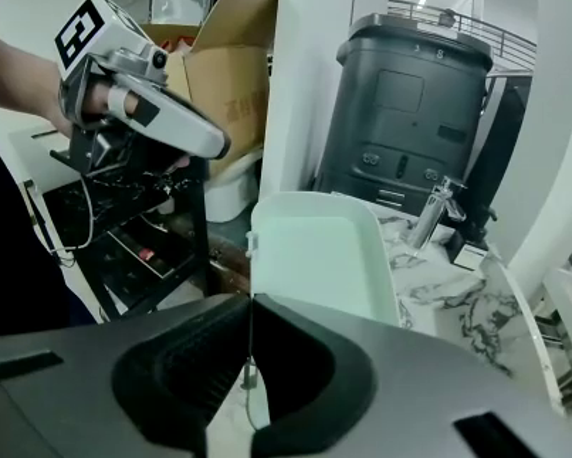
* **closest to lens, pixel x=436, y=210 or pixel x=317, y=23:** pixel x=436, y=210
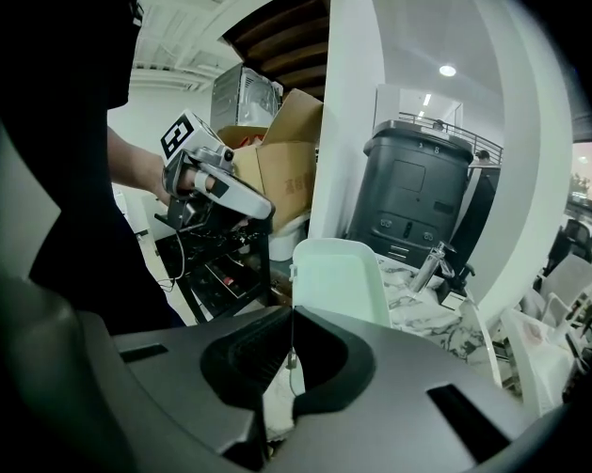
* **closest to lens, pixel x=296, y=212 or pixel x=271, y=243:** pixel x=296, y=212
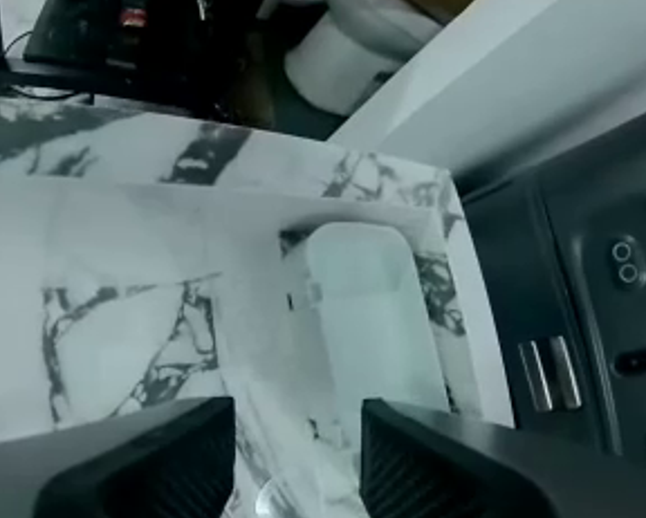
* **closest to lens, pixel x=90, y=86 or pixel x=595, y=41:** pixel x=595, y=41
